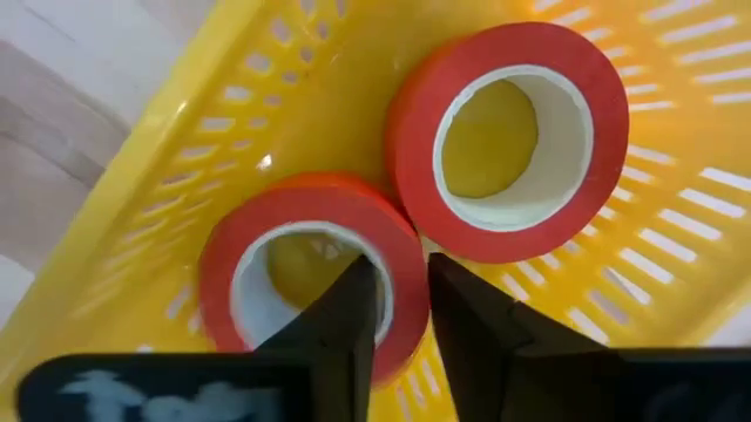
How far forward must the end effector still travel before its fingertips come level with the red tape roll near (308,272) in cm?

1.6

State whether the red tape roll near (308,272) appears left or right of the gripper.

left

